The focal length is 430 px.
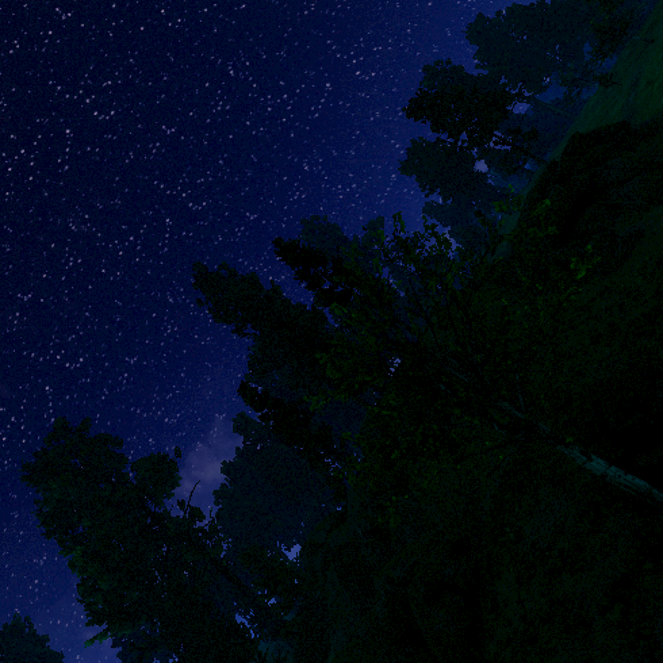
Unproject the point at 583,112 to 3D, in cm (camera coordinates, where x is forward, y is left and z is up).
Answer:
(7171, -3826, 3328)

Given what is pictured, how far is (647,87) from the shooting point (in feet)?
162

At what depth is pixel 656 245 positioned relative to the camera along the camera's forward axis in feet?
67.3

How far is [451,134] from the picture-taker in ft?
184

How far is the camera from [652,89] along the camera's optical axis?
156 feet

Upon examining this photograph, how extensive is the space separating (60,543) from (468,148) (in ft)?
290

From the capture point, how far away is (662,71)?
154ft

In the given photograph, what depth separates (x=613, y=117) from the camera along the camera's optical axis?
5482 cm

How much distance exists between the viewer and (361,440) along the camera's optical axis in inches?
378

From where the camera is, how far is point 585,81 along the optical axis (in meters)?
84.8

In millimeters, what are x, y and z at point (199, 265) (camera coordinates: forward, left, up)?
(69391, 21743, 10386)

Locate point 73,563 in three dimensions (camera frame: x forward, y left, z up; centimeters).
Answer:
(6754, 4356, -3903)

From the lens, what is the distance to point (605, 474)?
10346 millimetres
